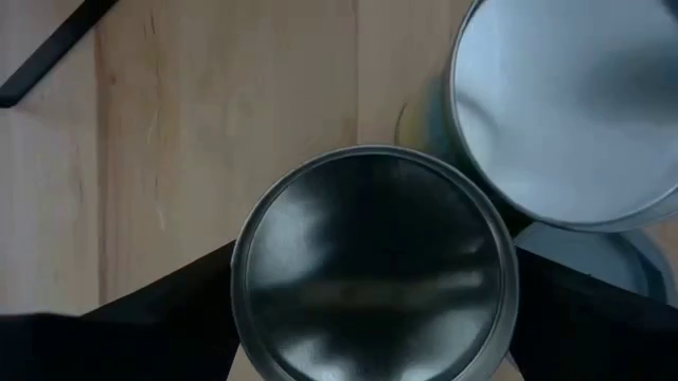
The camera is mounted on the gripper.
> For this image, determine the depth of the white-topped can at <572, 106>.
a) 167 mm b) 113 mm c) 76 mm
c)
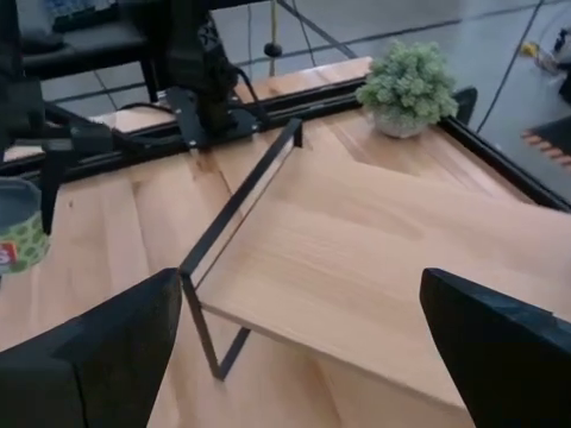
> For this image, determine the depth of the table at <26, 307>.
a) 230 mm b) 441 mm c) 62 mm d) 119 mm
b)
